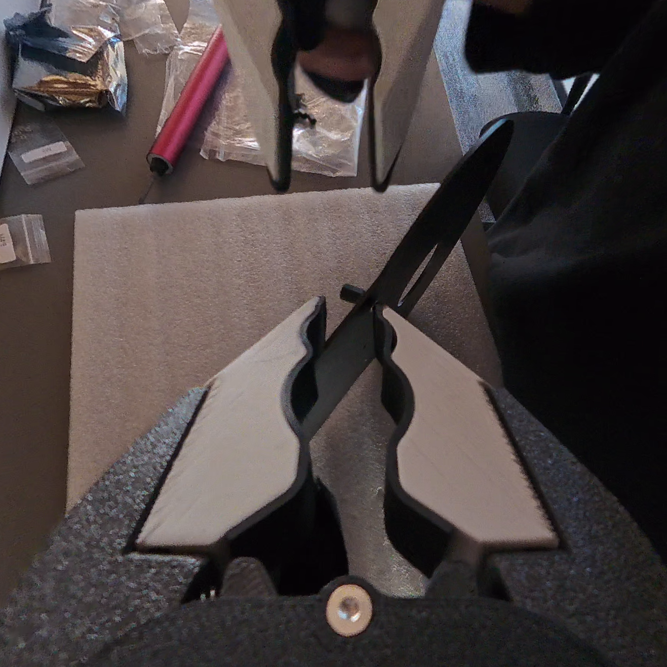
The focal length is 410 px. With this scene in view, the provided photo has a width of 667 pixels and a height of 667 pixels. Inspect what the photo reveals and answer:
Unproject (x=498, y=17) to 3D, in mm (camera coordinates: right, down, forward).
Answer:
(105, -198, 257)

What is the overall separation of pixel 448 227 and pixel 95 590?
0.570 ft

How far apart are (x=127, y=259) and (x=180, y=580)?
282 mm

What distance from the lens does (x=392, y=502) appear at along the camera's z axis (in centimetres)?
7.3

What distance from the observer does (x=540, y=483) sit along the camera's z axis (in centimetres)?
6.9

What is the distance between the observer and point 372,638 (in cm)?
4.8

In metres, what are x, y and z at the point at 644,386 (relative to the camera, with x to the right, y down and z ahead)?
(0.138, 0.024, 0.172)

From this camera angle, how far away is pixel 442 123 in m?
0.376

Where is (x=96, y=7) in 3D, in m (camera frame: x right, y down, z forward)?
(-0.205, -0.284, 0.380)

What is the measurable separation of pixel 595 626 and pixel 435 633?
0.022m

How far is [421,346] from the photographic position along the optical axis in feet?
0.355

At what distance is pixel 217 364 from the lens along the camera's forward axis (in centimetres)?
27.1

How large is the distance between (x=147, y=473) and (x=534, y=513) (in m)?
0.068

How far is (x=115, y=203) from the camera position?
1.037 ft

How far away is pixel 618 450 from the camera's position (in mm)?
184

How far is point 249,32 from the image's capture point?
137 millimetres
